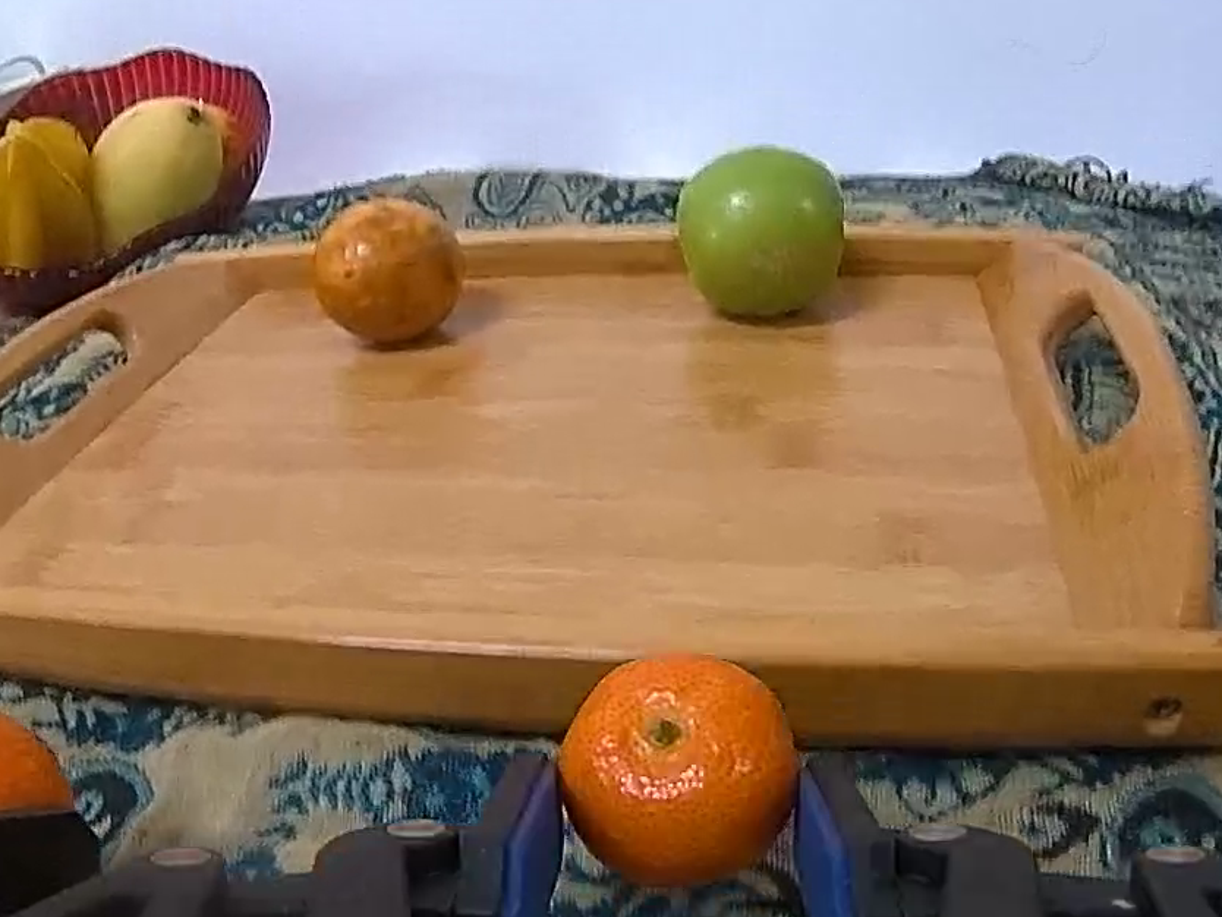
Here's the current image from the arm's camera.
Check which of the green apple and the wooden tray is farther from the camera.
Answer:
green apple
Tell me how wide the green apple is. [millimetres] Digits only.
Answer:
55
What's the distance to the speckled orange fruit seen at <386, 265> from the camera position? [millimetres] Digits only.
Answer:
349
